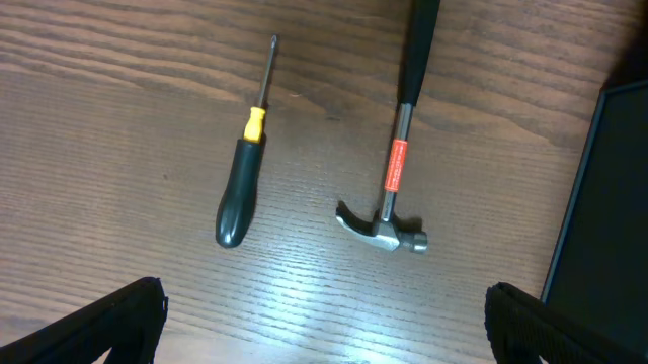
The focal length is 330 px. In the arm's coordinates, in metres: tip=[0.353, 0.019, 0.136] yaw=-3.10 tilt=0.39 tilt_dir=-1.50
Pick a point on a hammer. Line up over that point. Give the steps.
Hammer: at (379, 233)
Spot straight below the gripper: (328, 214)
Error right in the image ≈ 0.035 m
Error up in the image ≈ -0.010 m
Image right, in the arm's axes = (cos(yaw), sin(yaw)) = (cos(-3.10), sin(-3.10)) = (-0.999, -0.042)
Image up, in the arm's axes = (-sin(yaw), cos(yaw)) = (0.042, -0.999)
Move = error right · image right + error up · image up = 0.035 · (-0.999, -0.042) + (-0.010) · (0.042, -0.999) = (-0.035, 0.009) m
Target = tip + move = (0.353, 0.019) + (-0.035, 0.009) = (0.318, 0.028) m
Length of the move = √((-0.035)² + 0.009²) = 0.036 m
Lined up before the move (within 0.02 m)? 0.036 ≥ 0.02, so no
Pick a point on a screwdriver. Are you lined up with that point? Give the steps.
Screwdriver: at (235, 213)
Spot straight below the gripper: (328, 214)
Error right in the image ≈ -0.064 m
Error up in the image ≈ 0.003 m
Image right, in the arm's axes = (cos(yaw), sin(yaw)) = (cos(-3.10), sin(-3.10)) = (-0.999, -0.042)
Image up, in the arm's axes = (-sin(yaw), cos(yaw)) = (0.042, -0.999)
Move = error right · image right + error up · image up = -0.064 · (-0.999, -0.042) + 0.003 · (0.042, -0.999) = (0.064, 0.000) m
Target = tip + move = (0.353, 0.019) + (0.064, 0.000) = (0.417, 0.019) m
Length of the move = √(0.064² + 0.000²) = 0.064 m
Lined up (within 0.02 m)? 0.064 ≥ 0.02, so no
